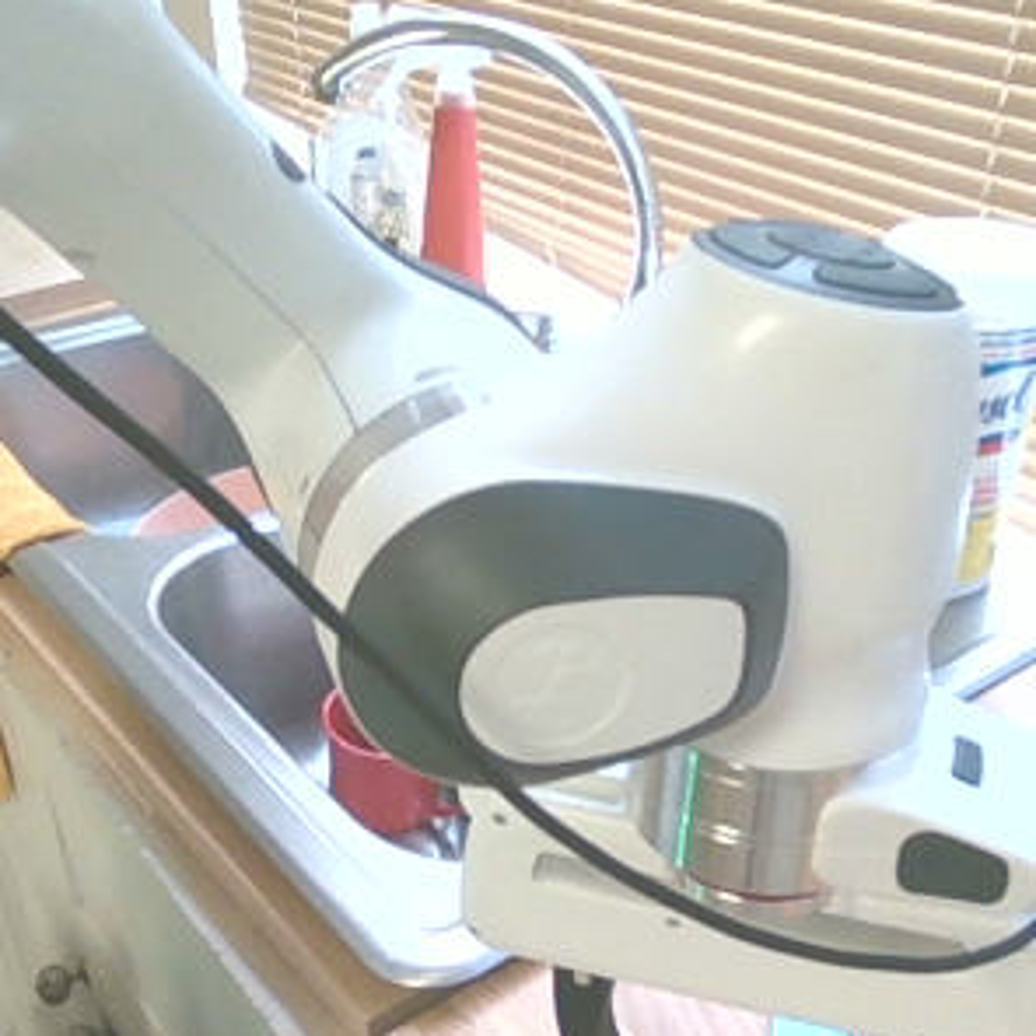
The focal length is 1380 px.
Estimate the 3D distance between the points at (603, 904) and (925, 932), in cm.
10.3
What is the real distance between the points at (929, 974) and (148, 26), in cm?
34.2
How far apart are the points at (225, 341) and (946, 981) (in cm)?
28.8
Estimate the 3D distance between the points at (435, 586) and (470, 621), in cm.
1.1
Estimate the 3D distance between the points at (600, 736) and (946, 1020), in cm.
18.3
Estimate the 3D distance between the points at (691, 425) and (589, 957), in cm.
22.0
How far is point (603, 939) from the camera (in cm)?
46.9
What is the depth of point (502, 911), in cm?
47.8
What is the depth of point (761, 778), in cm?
37.9
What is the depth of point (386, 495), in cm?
31.9
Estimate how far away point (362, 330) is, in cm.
38.5
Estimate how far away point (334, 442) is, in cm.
35.4
